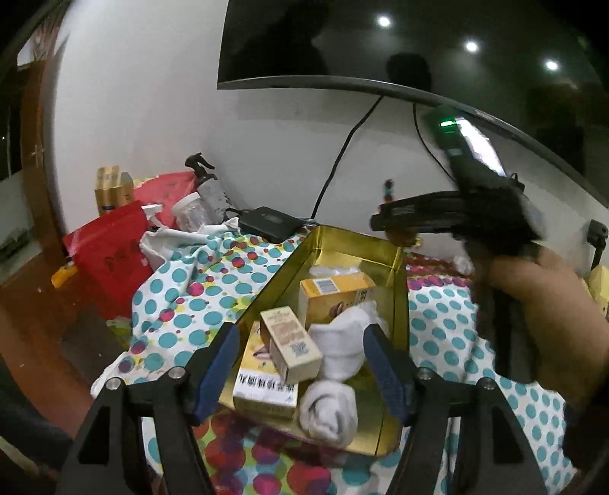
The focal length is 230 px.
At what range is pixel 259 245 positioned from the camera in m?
0.416

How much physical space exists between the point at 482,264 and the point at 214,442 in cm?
25.3

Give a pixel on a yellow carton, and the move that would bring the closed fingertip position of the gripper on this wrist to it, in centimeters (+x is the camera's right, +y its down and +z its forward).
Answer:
(335,295), offset (3.7, 0.0, 11.7)

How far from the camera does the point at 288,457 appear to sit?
14.1cm

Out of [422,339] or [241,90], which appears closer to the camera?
[422,339]

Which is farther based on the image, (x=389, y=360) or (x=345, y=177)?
(x=345, y=177)

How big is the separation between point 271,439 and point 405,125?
0.511 m

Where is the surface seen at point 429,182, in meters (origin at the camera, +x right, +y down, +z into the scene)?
(0.258, -0.162, 0.399)

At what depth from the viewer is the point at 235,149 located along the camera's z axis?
1.598ft

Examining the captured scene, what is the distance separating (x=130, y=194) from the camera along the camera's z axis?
367 millimetres

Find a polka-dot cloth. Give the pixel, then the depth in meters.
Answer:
(198, 297), 0.297 meters

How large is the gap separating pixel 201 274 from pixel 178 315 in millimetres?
103

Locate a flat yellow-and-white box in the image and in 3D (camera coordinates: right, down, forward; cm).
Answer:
(263,392), at (-2.9, 10.1, 16.0)

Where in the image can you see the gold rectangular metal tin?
[400,305]

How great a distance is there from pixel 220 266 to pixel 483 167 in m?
0.356

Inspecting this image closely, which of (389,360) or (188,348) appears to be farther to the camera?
(188,348)

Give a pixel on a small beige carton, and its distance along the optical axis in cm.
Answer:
(291, 348), 16.8 cm

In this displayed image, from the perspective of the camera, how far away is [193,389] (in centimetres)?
6.8

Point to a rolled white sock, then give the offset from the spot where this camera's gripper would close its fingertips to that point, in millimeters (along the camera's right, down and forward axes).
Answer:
[329, 415], offset (20, 69, 4)

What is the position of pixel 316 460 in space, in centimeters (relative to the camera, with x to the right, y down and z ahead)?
(1.2, 16.0, 13.8)

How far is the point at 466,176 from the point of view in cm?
12.1

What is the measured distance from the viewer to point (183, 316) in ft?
0.864

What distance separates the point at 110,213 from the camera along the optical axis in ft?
0.932
